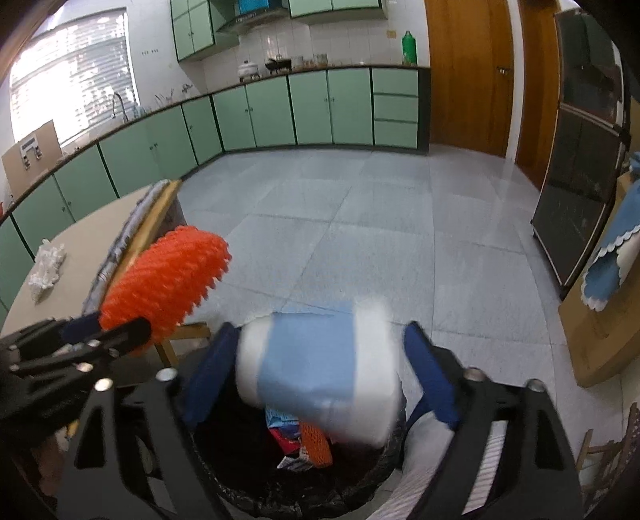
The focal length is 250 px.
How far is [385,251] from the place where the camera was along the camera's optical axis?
3.157 ft

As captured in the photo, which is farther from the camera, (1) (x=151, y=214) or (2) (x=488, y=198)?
(2) (x=488, y=198)

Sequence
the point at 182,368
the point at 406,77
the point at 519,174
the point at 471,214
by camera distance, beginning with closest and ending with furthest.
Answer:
the point at 182,368
the point at 471,214
the point at 406,77
the point at 519,174

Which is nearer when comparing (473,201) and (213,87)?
(473,201)

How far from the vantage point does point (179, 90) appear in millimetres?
1968

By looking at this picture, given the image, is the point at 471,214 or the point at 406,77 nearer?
the point at 471,214

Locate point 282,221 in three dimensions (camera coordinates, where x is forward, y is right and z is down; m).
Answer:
(1.200, -0.195, -0.199)

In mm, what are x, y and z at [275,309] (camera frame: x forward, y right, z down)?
(802, -154, 161)

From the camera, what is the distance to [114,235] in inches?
11.87

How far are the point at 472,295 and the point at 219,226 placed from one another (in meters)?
1.246

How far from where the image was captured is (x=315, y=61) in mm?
1593

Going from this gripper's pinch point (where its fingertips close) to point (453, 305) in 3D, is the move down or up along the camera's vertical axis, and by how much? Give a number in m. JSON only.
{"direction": "down", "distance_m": 0.109}

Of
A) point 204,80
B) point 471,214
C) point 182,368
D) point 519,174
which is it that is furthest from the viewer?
point 204,80

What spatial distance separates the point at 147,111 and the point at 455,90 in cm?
308.2

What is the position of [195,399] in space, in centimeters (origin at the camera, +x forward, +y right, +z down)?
(6.3, -4.1, 4.5)

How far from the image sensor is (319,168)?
1688 mm

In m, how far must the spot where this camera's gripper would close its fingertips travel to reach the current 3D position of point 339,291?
0.711

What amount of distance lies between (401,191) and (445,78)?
1513 mm

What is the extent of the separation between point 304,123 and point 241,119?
69.0 cm

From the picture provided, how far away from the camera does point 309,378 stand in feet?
0.292

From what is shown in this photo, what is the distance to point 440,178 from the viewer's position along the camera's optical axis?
1.445 meters

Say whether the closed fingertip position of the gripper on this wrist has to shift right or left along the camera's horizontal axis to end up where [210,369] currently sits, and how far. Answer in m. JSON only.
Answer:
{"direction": "left", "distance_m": 0.042}

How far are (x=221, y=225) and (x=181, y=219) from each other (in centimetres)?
70.7

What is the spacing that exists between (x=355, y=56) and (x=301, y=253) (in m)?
2.130

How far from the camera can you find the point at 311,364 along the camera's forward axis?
3.64 inches

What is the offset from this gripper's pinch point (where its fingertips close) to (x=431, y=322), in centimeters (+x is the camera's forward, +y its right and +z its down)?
(56.6, 34.3, 15.2)

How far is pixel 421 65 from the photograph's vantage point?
159.4 cm
